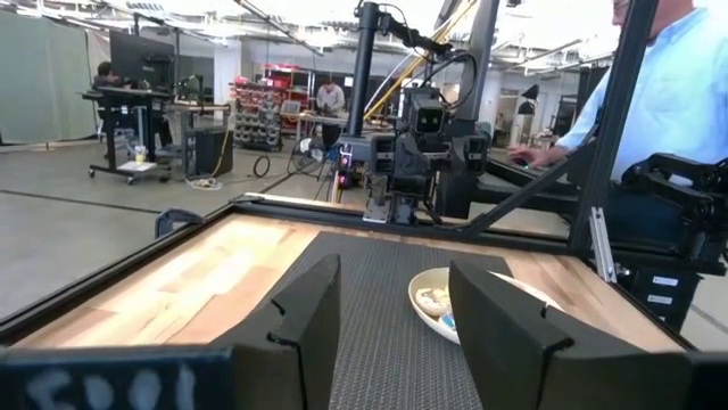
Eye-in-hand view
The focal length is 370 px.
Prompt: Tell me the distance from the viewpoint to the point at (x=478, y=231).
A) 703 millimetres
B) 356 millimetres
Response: A

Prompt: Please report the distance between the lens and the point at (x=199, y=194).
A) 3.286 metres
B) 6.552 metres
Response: A

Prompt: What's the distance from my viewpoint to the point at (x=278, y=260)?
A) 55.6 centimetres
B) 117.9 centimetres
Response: A

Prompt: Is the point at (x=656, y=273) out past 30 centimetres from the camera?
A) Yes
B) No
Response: A

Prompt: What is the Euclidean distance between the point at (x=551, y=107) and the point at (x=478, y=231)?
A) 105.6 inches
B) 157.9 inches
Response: B

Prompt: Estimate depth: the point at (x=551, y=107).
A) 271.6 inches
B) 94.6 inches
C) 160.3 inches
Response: C

